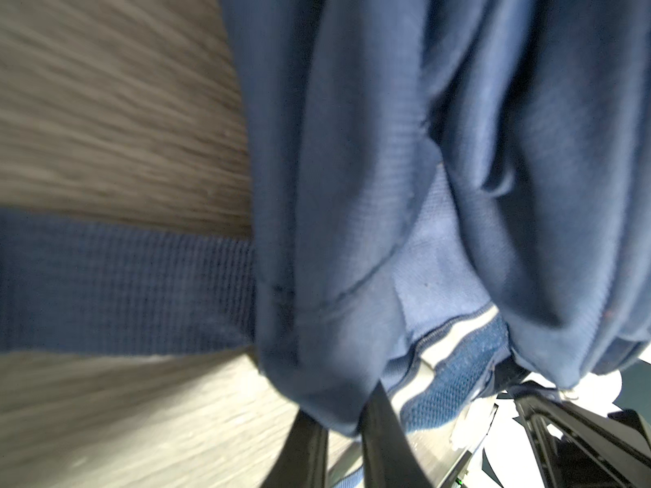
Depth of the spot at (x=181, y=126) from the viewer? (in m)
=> Close to 0.062 meters.
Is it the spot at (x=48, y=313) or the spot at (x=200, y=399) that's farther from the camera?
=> Looks like the spot at (x=200, y=399).
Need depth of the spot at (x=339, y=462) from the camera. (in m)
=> It's 0.168 meters away.
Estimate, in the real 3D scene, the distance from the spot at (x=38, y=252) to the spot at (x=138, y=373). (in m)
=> I'd say 0.037 meters.
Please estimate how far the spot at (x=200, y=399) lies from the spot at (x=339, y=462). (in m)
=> My estimate is 0.119 meters.
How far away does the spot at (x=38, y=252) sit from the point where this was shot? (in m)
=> Around 0.055 meters.
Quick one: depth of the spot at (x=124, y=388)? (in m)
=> That's 0.074 meters.
